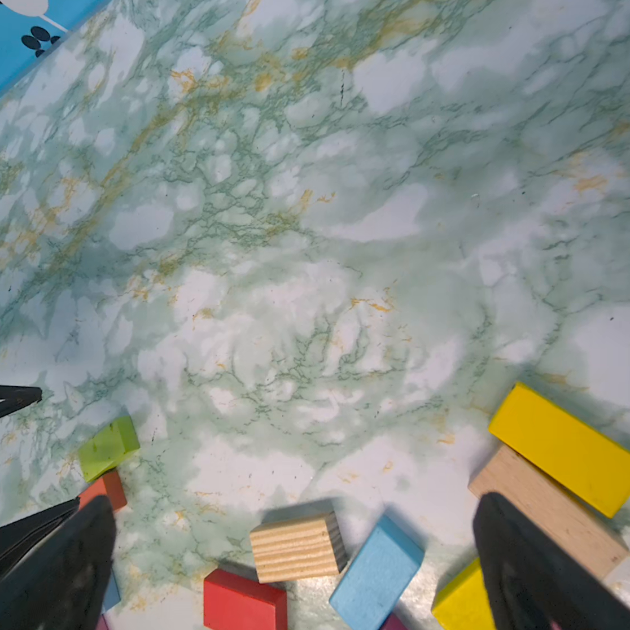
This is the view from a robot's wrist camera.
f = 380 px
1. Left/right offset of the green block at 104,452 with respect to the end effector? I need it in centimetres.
15.2 to the left
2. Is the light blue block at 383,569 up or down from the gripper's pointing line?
down
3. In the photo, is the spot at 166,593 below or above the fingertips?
Below.
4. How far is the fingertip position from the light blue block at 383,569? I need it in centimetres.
15.0
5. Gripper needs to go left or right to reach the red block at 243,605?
left
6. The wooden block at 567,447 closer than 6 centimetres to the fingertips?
No.
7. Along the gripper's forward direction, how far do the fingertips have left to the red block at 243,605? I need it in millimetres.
72
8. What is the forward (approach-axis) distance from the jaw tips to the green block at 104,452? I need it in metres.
0.163
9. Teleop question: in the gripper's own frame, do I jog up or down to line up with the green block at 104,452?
down
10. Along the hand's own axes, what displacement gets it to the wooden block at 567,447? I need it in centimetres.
12.8 to the right / 4.6 down / 6.6 forward
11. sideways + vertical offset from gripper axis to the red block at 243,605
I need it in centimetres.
2.8 to the left / 18.2 down
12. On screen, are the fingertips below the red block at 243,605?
No.
